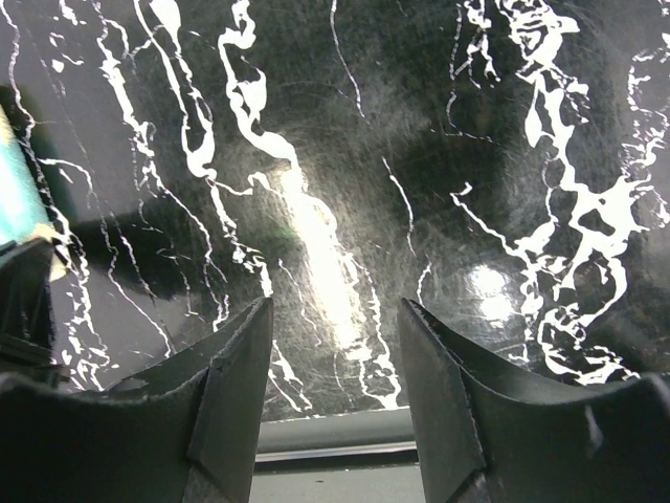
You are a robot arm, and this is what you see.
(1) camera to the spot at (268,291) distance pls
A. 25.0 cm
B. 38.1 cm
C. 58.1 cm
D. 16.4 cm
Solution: A.
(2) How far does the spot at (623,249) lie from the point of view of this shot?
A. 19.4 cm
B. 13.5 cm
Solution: A.
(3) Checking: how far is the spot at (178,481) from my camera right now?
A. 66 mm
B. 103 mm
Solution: A.
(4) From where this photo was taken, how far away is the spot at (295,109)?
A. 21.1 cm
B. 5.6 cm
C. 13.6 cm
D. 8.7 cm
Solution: A.
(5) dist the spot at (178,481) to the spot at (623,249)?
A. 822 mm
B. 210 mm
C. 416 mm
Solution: B.
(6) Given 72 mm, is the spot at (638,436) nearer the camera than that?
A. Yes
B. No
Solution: A.
